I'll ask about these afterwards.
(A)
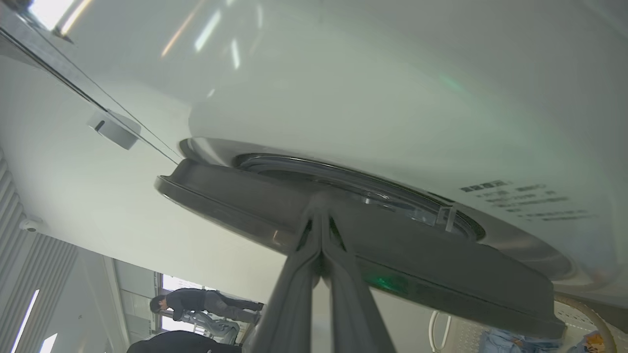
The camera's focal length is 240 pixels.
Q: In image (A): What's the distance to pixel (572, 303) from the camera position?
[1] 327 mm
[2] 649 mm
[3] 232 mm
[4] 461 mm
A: 1
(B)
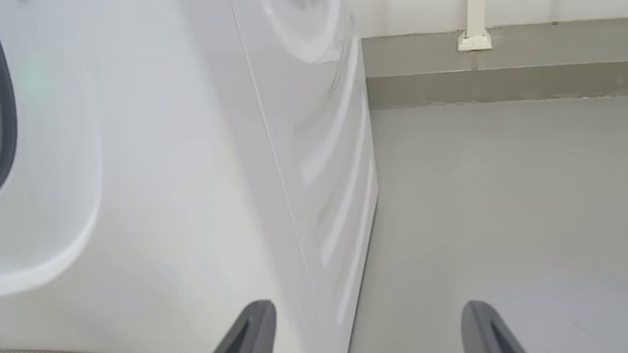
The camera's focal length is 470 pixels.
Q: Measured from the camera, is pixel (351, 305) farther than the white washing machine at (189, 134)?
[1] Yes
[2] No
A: 1
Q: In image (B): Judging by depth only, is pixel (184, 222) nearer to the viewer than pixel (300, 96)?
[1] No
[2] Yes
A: 2
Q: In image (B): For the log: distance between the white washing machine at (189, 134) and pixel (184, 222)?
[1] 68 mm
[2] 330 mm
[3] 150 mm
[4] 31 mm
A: 1
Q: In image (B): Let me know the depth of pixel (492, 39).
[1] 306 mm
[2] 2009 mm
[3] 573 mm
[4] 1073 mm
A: 4
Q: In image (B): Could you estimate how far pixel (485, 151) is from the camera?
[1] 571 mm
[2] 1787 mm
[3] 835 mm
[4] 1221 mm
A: 3
